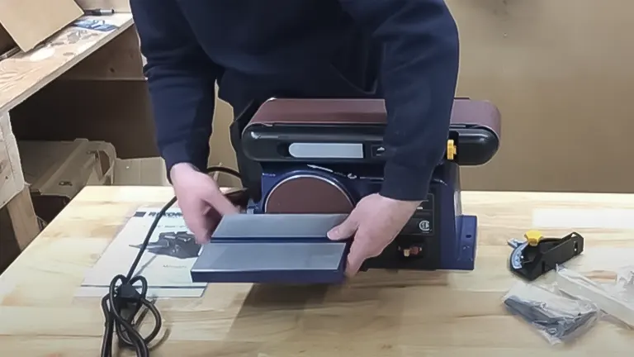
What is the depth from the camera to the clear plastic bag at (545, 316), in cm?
75.1
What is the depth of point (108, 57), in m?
1.813
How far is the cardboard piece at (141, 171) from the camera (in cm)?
193.0
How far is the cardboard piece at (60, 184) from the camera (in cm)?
179.1
